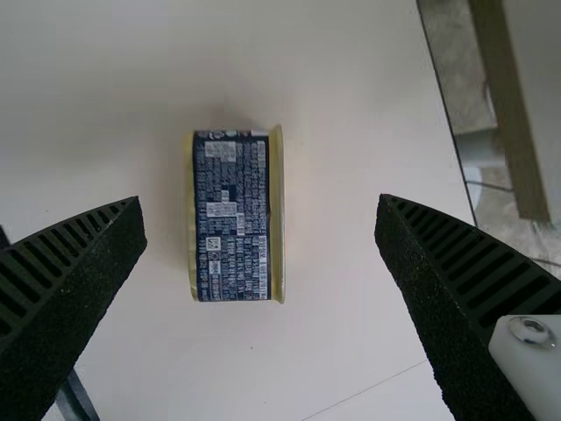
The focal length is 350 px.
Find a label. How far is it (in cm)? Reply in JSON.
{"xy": [230, 160], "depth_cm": 16.9}
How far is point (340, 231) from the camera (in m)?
0.24
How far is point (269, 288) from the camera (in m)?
0.18
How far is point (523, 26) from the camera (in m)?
0.22
